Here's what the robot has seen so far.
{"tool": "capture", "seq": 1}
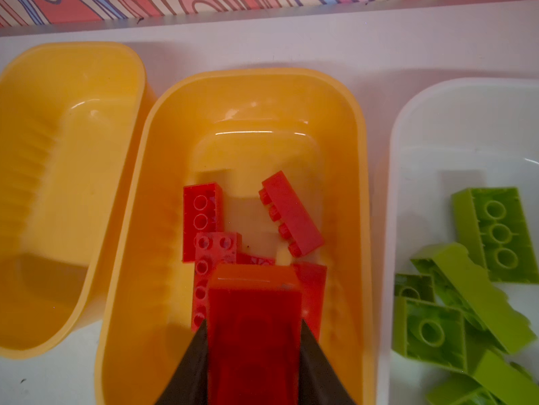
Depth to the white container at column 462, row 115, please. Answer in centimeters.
18.1
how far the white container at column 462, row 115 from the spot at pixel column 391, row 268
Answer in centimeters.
12.7
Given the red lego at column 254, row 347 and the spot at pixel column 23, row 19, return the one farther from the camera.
spot at pixel column 23, row 19
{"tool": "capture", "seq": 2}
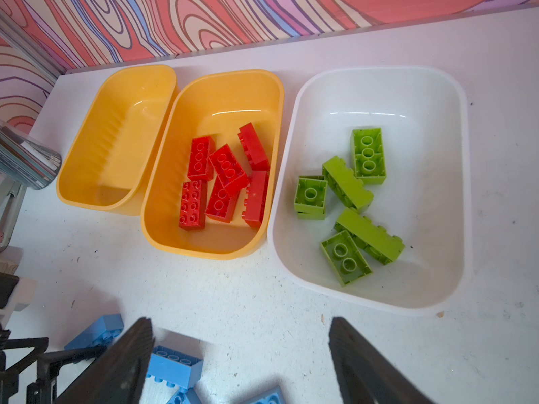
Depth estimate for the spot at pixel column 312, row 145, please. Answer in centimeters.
32.6
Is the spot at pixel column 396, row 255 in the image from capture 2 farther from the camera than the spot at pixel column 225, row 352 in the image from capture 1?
Yes
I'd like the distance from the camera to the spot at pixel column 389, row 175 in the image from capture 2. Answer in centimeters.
30.0
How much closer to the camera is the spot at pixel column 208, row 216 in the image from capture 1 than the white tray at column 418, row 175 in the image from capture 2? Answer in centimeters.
10.2
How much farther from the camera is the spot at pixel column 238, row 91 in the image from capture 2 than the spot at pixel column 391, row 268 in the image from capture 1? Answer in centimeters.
20.5
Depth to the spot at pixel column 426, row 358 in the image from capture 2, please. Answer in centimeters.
23.8
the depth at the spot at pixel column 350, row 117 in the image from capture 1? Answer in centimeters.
16.3
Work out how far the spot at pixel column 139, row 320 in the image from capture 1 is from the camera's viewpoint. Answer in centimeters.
16.3
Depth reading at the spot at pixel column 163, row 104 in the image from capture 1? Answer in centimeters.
17.4
